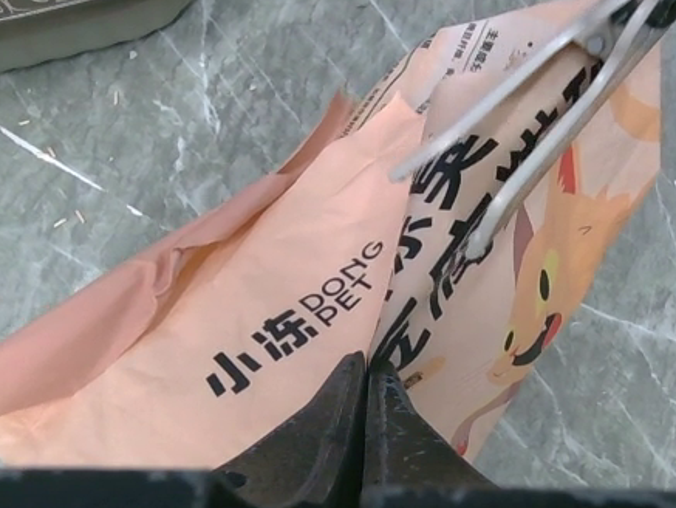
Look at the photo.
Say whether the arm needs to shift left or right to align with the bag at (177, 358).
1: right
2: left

2

